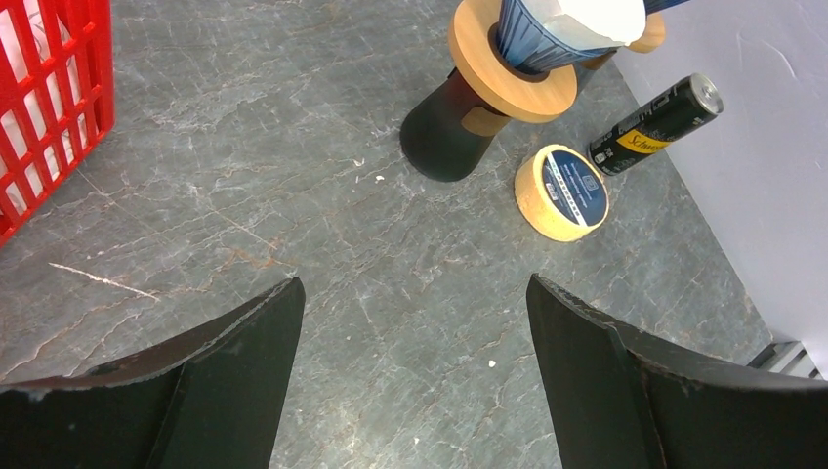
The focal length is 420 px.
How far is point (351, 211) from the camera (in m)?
0.383
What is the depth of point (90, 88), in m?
0.253
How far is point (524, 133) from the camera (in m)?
0.528
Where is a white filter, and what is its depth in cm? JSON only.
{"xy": [591, 23], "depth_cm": 25.6}
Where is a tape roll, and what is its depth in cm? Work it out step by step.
Location: (558, 183)
Endpoints: (531, 158), (591, 230)
Size in the image = sqrt((591 - 531)^2 + (230 - 158)^2) = 94 px
Actual size: about 10.1 cm
Distance from the camera = focal length * actual size / size in the image = 420 * 10.1 / 94 = 45.1 cm
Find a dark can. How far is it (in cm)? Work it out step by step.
Location: (688, 105)
Endpoints: (642, 105), (666, 146)
Size in the image = sqrt((666 - 642)^2 + (146 - 105)^2) = 48 px
Actual size: about 5.5 cm
Distance from the camera = focal length * actual size / size in the image = 420 * 5.5 / 48 = 48.1 cm
